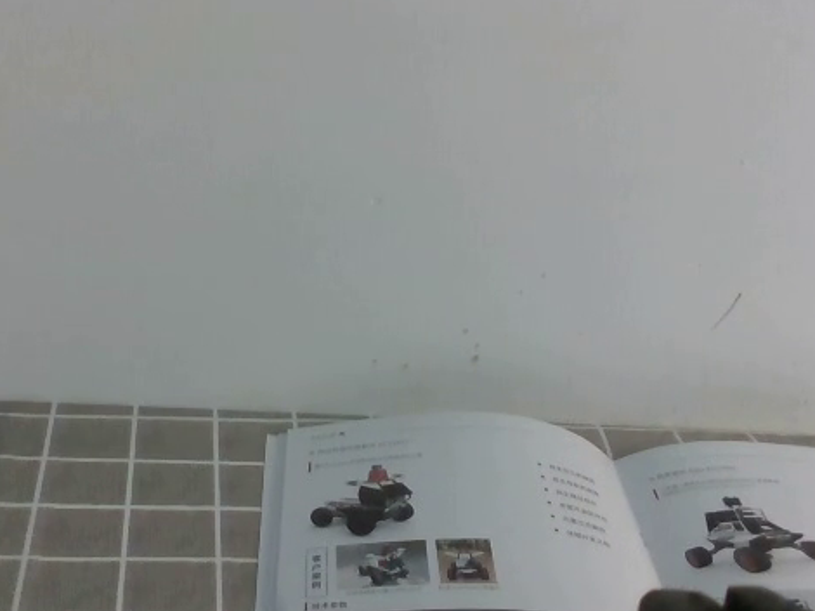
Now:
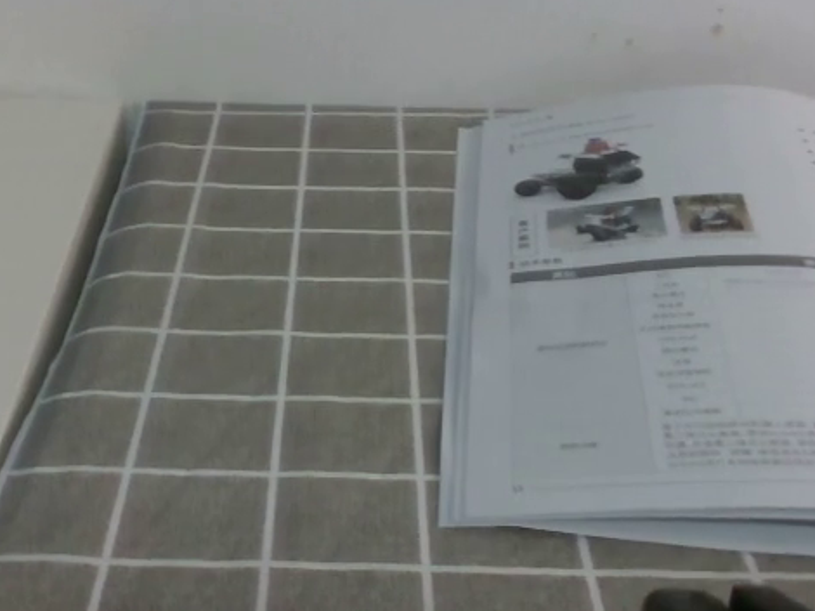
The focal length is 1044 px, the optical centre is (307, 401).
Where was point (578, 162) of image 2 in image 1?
[363, 491]
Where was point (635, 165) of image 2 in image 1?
[407, 501]
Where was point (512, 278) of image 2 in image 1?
out of view
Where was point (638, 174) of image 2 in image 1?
[410, 511]
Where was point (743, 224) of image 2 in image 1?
[488, 574]
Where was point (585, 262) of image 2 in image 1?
[364, 609]
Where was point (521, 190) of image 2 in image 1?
[316, 519]
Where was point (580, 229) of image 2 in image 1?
[361, 571]
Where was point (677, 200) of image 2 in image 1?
[438, 544]
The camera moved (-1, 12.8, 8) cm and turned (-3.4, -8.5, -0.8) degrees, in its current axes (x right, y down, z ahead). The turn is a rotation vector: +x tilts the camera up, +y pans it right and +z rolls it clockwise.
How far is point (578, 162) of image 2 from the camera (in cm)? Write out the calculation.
In image 1: (363, 491)
Lens distortion: small
Without the rotation = (363, 491) rotated by (3.4, 8.5, 0.8) degrees = (519, 432)
Disparity in y = 432 - 162 = 270 px
Pixels from centre = 432 - 401 = 31 px
Depth = (focal length * move down - pixels from centre * move ahead) / disparity = (1044 * 12.8 - 31 * 8) / 270 = (13363.2 - 248) / 270 = 13115.2 / 270 = 48.6 cm
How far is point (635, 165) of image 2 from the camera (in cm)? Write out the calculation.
In image 1: (407, 501)
Lens distortion: small
Without the rotation = (407, 501) rotated by (3.4, 8.5, 0.8) degrees = (565, 443)
Disparity in y = 443 - 165 = 278 px
Pixels from centre = 443 - 401 = 42 px
Depth = (focal length * move down - pixels from centre * move ahead) / disparity = (1044 * 12.8 - 42 * 8) / 278 = (13363.2 - 336) / 278 = 13027.2 / 278 = 46.9 cm
